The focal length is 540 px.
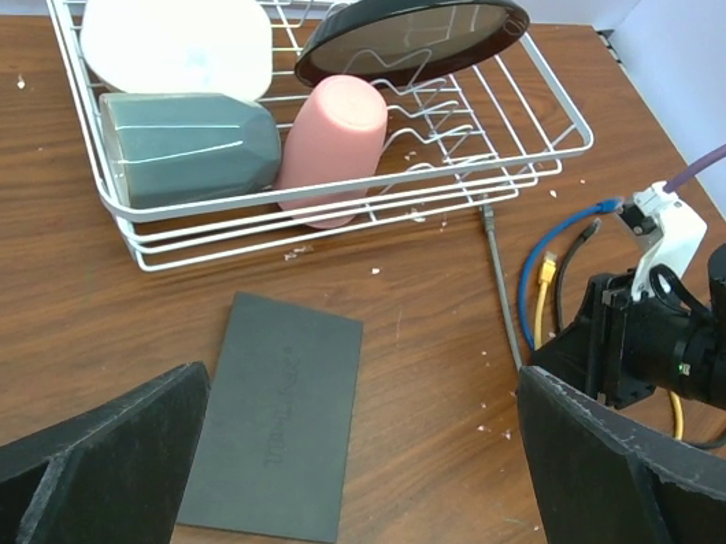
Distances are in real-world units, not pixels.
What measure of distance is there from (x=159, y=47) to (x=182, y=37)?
26mm

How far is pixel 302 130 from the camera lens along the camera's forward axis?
0.38 meters

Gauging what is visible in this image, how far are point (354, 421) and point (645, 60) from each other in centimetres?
74.5

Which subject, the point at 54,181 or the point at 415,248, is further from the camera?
the point at 415,248

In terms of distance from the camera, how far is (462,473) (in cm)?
41.0

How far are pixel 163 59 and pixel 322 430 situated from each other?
0.32 m

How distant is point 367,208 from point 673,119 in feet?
1.99

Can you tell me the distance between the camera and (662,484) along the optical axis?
0.07 m

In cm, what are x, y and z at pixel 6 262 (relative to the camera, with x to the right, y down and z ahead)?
(-24.5, -0.6, 37.6)

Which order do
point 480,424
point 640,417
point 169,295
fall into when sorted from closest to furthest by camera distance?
point 169,295 < point 480,424 < point 640,417

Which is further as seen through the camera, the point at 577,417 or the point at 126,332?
the point at 126,332

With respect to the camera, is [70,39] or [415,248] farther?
[415,248]

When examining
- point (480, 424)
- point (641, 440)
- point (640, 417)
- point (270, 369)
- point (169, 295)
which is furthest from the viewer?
point (640, 417)

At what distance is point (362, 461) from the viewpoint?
1.278 ft

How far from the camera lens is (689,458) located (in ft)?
0.26

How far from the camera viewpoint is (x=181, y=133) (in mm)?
356

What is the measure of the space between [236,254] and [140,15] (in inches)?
8.21

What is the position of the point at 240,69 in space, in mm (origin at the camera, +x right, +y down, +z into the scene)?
(-103, -171, 461)

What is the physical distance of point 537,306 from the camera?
507 millimetres

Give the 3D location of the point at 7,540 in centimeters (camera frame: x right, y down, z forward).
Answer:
(-4.7, 3.6, 7.1)

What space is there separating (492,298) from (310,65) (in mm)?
263

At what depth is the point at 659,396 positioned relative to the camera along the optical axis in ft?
1.67

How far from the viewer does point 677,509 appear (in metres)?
0.07
